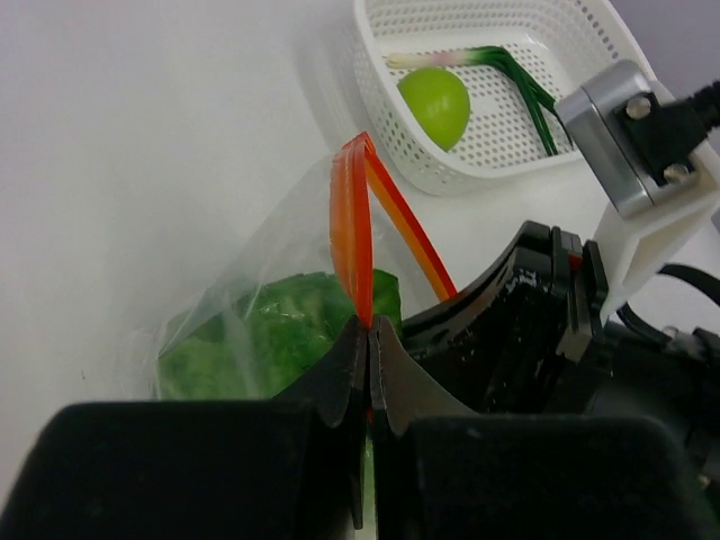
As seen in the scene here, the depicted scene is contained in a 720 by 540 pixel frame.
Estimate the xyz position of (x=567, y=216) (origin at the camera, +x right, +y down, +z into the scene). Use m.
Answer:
(0.234, -0.063, 0.506)

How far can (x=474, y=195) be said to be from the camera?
47.0 cm

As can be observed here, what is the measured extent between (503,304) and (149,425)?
0.12 meters

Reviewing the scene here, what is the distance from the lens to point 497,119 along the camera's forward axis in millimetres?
513

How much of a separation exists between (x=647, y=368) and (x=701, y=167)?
2.68 inches

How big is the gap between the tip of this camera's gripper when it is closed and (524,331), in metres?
0.05

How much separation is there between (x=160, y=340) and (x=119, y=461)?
32.9 centimetres

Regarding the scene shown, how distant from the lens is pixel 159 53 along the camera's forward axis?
1.326 ft

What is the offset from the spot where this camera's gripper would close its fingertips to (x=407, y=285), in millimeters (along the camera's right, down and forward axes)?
(38, -6, 258)

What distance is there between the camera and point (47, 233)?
327 millimetres

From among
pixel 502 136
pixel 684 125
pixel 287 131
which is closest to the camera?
pixel 684 125

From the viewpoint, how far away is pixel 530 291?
0.13 metres

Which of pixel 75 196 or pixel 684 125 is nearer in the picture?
pixel 684 125

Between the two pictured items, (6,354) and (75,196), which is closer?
(6,354)

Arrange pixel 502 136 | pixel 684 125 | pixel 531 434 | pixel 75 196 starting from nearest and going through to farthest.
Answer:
1. pixel 531 434
2. pixel 684 125
3. pixel 75 196
4. pixel 502 136

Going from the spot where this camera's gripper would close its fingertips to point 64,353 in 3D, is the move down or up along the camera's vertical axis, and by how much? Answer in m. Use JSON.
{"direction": "down", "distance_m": 0.039}

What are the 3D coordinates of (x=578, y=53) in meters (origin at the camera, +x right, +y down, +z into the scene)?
(0.274, -0.279, 0.559)

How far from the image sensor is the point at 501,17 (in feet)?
1.78

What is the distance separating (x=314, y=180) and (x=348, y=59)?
0.527 ft

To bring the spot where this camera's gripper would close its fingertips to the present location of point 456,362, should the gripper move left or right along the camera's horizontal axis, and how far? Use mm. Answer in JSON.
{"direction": "right", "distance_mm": 31}

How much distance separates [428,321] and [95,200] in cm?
29.9

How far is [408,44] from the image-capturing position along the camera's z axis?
501 mm

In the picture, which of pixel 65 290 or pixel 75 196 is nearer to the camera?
pixel 65 290

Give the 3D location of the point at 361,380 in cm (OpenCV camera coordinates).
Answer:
(-0.1, 2.3, 9.1)

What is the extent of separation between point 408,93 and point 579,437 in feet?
1.31

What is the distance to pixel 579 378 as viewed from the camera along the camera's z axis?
125 millimetres

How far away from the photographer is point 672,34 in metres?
0.60
